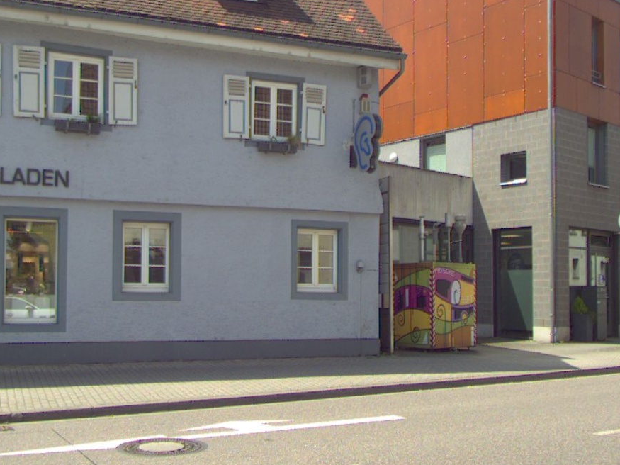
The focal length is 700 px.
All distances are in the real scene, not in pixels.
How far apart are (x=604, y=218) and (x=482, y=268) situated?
386 centimetres

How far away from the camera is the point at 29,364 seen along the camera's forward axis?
10.9 m

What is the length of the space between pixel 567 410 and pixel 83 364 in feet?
23.7

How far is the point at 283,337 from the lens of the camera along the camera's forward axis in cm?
1333

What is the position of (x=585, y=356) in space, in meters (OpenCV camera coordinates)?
(5.55, 2.46, 15.11)

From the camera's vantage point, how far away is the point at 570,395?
33.8 feet

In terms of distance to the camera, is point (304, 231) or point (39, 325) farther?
point (304, 231)

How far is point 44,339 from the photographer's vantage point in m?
11.4

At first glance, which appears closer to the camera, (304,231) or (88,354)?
(88,354)

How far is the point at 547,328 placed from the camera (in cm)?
1930

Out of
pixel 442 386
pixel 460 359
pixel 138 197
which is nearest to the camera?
pixel 442 386

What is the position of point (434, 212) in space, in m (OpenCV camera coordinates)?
(3.38, -0.52, 20.19)

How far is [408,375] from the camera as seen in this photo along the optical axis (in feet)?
38.1

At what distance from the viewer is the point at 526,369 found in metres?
13.0

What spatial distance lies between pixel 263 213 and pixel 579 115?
1146 centimetres

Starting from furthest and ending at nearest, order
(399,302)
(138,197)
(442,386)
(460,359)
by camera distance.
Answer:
(399,302) → (460,359) → (138,197) → (442,386)

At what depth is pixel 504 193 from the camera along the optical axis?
20611mm

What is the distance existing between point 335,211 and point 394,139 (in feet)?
32.8

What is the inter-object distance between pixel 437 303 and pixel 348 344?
111 inches

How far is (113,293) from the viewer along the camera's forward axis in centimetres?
1192

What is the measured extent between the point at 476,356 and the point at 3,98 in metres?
9.93

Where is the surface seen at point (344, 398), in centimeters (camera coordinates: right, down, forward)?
(46, 224, 987)

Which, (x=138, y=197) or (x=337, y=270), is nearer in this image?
(x=138, y=197)
